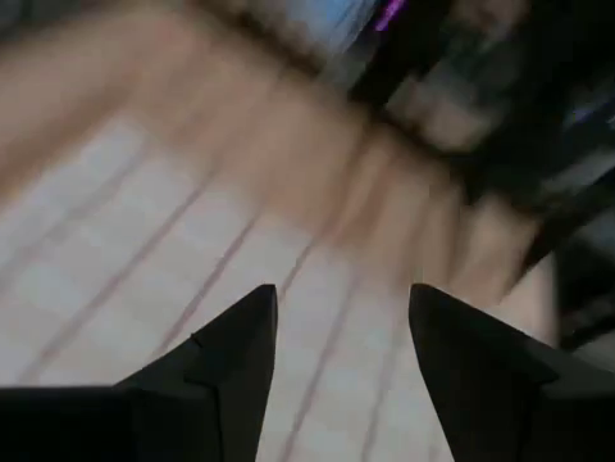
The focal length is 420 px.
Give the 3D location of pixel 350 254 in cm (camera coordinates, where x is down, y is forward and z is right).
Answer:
(2.9, 51.0, 5.2)

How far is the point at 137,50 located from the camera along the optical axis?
58.5cm

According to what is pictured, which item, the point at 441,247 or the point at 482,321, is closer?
the point at 482,321

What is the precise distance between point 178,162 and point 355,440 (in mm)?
350

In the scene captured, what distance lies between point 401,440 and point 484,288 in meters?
0.273

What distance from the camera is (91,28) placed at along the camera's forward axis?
0.572 meters

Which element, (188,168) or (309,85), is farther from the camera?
(309,85)

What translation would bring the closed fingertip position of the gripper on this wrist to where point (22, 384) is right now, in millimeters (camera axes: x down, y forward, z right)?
(88, 182, -213)

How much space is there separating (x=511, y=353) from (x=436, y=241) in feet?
1.790

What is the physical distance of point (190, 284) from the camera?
1.293 feet

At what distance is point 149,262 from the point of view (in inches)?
15.33

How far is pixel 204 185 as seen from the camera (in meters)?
0.479

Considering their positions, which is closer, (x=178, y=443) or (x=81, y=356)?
(x=178, y=443)

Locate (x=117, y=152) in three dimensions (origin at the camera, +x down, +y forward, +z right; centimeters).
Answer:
(-8.7, 45.8, -21.0)

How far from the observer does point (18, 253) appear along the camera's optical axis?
13.65 inches

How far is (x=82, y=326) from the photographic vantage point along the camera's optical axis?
0.329 metres

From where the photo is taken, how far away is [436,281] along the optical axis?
543mm

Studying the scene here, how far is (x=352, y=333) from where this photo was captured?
1.437 feet

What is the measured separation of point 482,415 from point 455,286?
509 millimetres

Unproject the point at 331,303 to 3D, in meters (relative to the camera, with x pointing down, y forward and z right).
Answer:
(0.079, 0.451, 0.026)

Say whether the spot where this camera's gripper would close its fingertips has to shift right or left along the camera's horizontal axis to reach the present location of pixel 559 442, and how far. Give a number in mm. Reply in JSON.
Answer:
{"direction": "right", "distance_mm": 22}

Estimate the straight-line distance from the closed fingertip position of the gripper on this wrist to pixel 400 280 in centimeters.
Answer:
42.4

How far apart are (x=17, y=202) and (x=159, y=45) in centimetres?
34.7

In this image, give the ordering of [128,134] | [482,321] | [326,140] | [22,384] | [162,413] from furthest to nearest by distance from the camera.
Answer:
[326,140] > [128,134] > [22,384] > [482,321] > [162,413]

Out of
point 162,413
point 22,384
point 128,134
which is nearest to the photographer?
point 162,413

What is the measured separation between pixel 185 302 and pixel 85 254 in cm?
9.7

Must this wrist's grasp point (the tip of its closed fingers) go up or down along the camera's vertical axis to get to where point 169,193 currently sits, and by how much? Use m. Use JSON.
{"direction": "up", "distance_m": 0.061}
